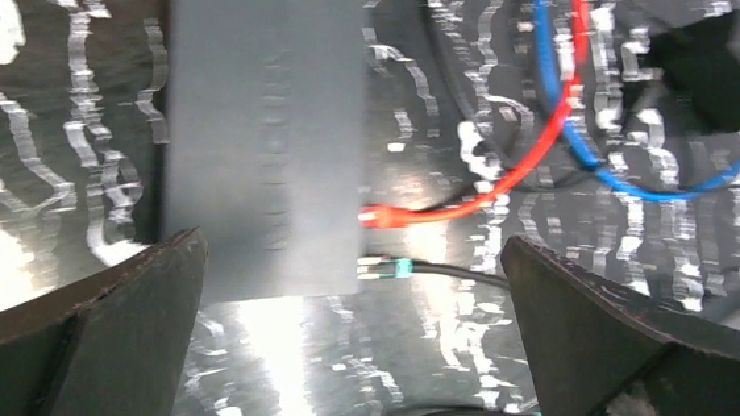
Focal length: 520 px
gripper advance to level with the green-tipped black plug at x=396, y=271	7 centimetres
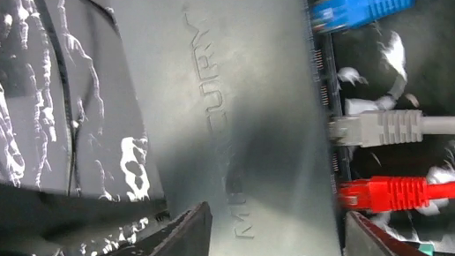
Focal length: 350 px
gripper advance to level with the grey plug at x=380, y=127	2 centimetres
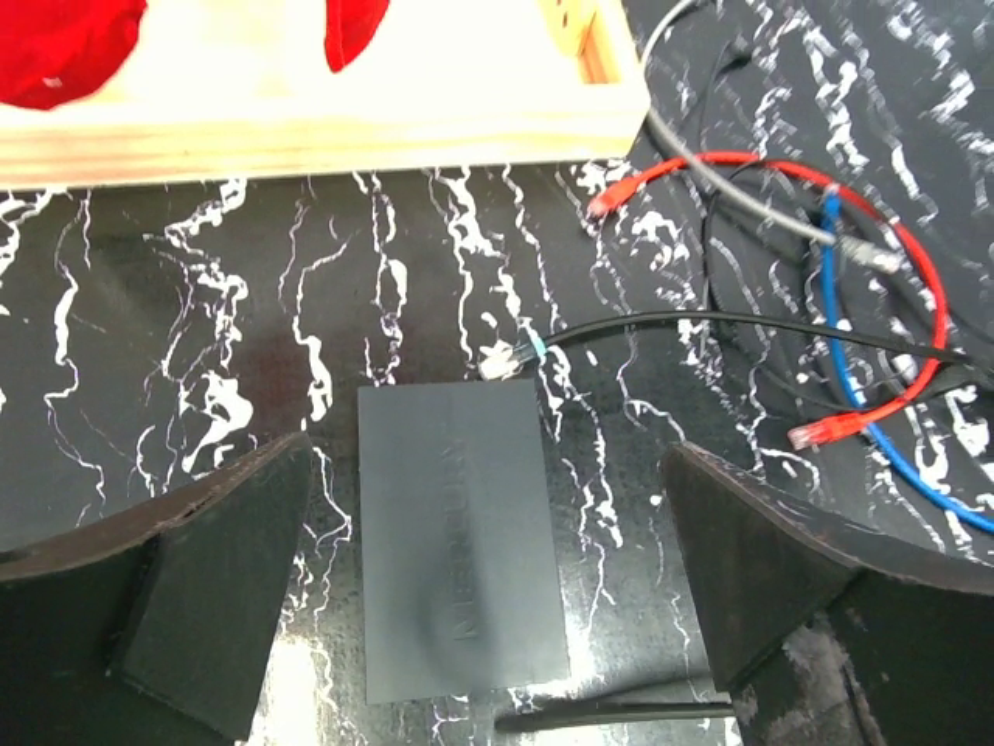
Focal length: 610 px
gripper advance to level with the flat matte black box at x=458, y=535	6 centimetres
